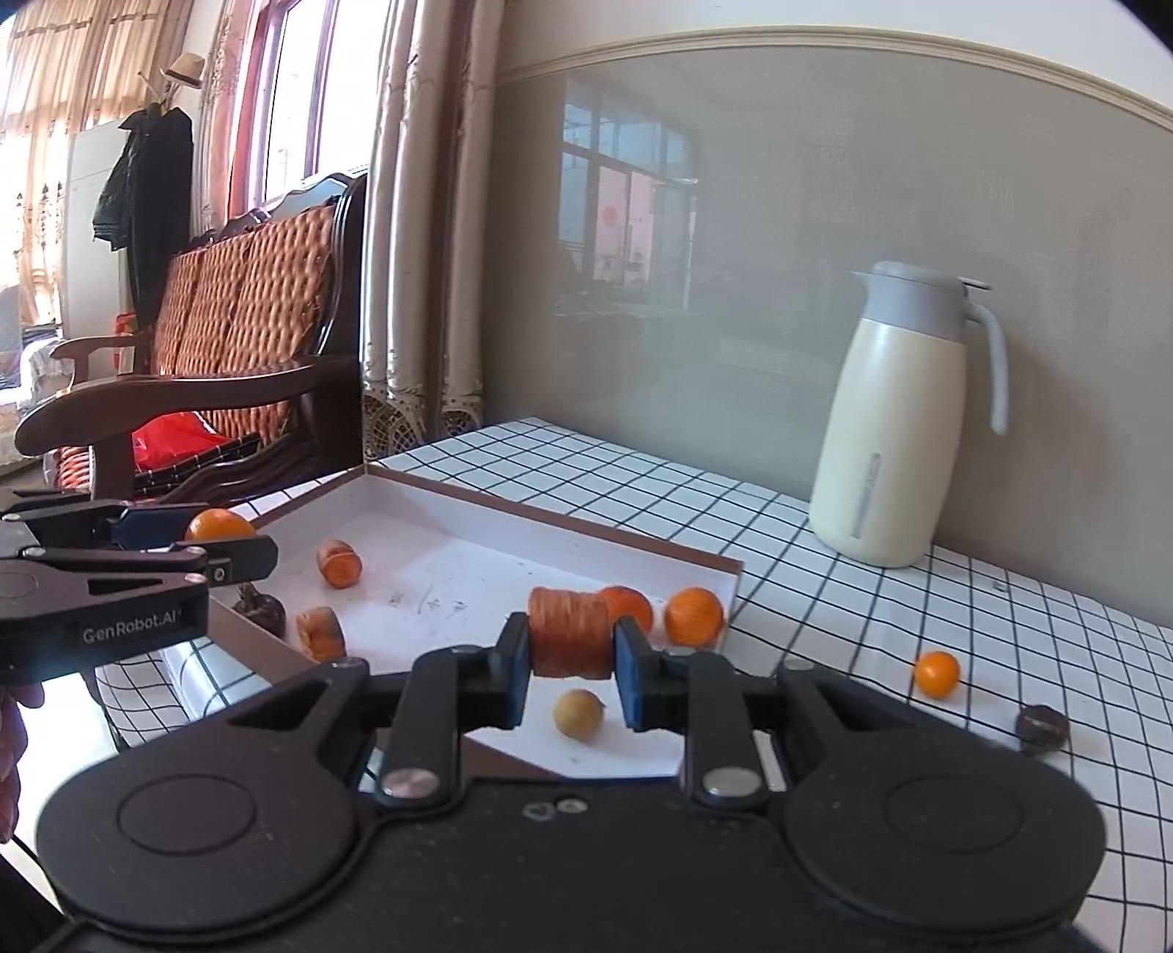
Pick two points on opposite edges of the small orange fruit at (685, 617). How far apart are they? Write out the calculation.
Real span ≈ 3.7 cm
Edge pixels: (664, 617), (723, 617)
Apparent span = 723 - 664 = 59 px
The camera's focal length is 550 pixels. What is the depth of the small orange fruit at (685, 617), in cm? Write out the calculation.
Distance = focal length · real span / apparent span = 550 · 3.7 / 59 = 34.5 cm
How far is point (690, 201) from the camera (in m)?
0.58
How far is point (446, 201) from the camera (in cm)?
69.3
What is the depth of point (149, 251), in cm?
152.1
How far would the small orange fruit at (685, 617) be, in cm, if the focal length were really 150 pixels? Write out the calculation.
Distance = focal length · real span / apparent span = 150 · 3.7 / 59 = 9.4 cm
